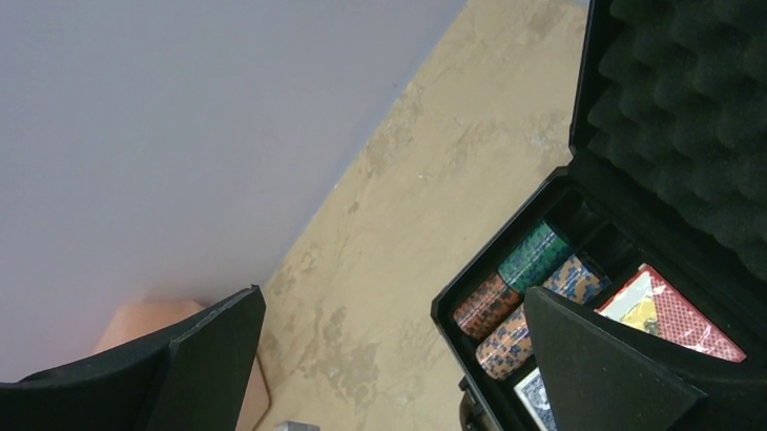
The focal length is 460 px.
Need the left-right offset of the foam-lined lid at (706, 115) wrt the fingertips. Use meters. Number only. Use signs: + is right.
0.206
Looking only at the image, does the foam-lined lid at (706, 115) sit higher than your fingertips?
yes
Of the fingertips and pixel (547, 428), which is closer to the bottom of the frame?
pixel (547, 428)
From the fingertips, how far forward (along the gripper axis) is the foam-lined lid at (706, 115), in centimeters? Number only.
16.5
